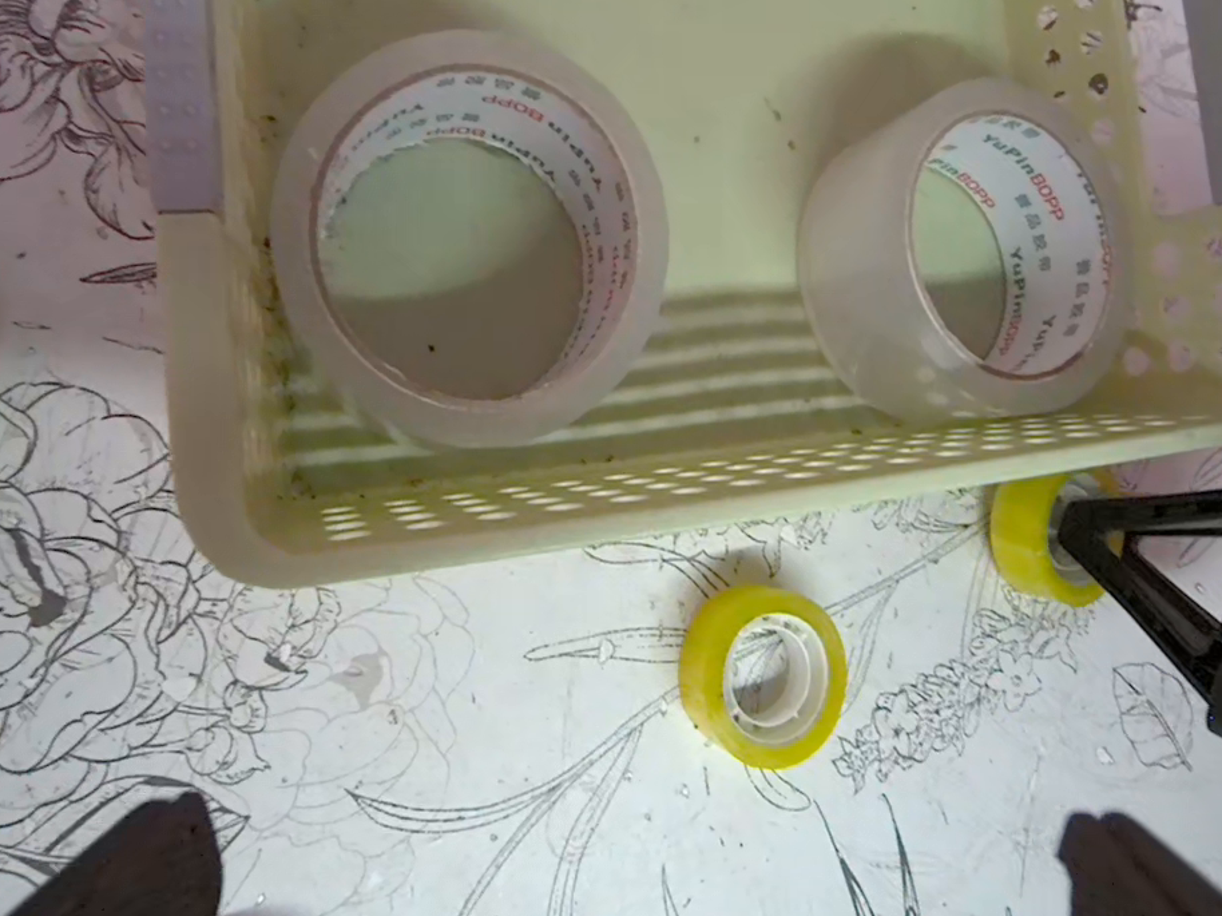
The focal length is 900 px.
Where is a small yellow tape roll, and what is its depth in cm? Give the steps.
Pixel: (774, 734)
Endpoints: (683, 650), (842, 703)
Apparent size = √((842 − 683)² + (703 − 650)²) = 168 px
True size ≈ 5.2 cm
Distance = focal length × true size ÷ apparent size = 900 × 5.2 ÷ 168 = 27.9 cm
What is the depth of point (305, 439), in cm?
24.1
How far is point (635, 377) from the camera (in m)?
0.275
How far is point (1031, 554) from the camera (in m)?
0.302
